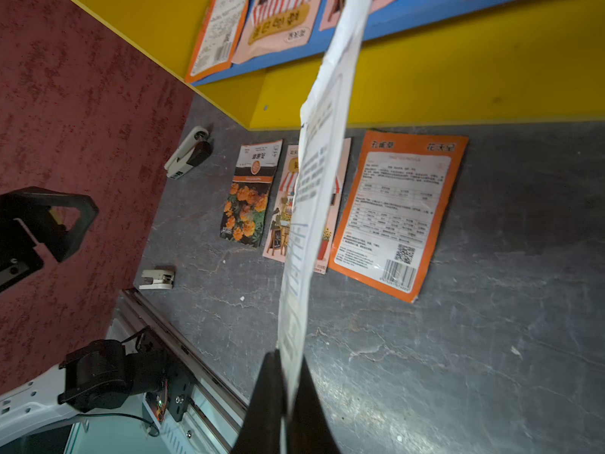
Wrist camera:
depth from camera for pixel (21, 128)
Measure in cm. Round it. 47
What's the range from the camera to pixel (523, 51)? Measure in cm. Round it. 25
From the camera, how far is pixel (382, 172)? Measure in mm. 316
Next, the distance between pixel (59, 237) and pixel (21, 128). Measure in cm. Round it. 49
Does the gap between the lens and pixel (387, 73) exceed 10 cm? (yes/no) Yes
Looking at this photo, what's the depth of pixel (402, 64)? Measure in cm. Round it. 32
